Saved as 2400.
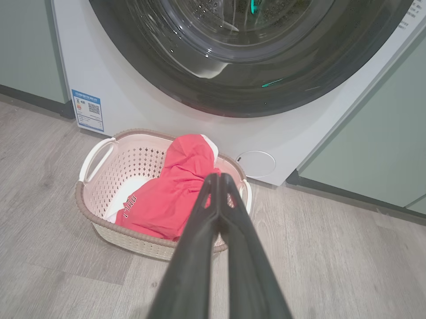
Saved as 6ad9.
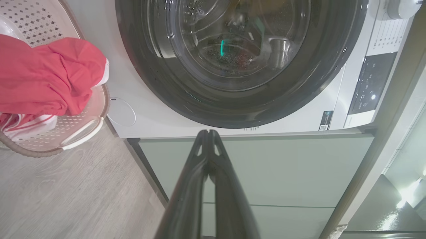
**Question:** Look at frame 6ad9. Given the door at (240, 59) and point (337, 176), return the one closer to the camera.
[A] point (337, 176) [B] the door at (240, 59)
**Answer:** [B] the door at (240, 59)

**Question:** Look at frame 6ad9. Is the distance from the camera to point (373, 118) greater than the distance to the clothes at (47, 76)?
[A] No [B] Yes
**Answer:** [B] Yes

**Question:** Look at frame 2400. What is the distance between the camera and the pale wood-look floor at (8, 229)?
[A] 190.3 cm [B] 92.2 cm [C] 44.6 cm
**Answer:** [C] 44.6 cm

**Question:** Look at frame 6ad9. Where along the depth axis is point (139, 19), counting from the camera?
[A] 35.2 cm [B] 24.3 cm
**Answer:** [A] 35.2 cm

